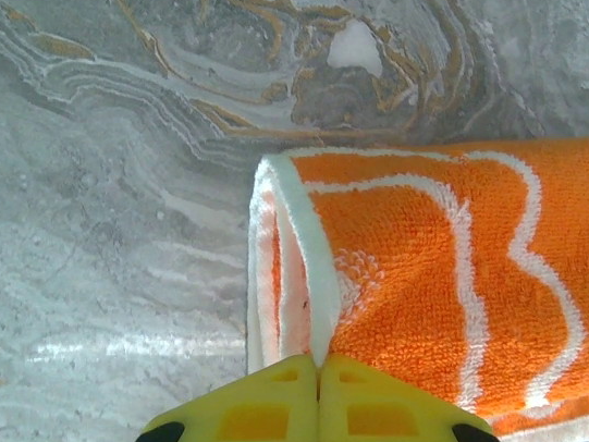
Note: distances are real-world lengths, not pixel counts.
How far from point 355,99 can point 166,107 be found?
0.066 meters

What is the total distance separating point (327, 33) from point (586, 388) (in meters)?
0.137

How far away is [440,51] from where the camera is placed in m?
0.160

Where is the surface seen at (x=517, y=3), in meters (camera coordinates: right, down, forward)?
(0.089, -0.087, 0.166)

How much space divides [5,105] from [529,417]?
8.40 inches

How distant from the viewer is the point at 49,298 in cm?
14.0

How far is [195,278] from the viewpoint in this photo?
0.497ft

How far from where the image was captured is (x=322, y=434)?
61 mm

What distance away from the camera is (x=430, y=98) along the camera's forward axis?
16.3 cm

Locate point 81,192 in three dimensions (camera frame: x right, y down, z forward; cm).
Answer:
(-6.7, -0.9, 13.6)

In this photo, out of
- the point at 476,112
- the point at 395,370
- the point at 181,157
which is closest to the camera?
the point at 395,370

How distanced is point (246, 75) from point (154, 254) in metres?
0.067

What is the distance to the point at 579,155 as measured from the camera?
13.4 centimetres

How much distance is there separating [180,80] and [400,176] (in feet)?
0.253

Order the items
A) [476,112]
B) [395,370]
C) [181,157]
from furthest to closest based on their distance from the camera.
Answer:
1. [476,112]
2. [181,157]
3. [395,370]

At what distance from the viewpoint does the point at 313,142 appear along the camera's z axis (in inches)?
6.05

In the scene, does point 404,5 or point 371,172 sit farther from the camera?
point 404,5

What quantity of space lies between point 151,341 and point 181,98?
0.084m

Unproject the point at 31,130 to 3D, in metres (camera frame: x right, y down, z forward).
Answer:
(-0.078, -0.027, 0.129)

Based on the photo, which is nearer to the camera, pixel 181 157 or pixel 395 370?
pixel 395 370

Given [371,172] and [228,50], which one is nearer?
[371,172]

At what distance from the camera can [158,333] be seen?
0.497 feet

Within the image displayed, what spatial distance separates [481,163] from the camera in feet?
0.395
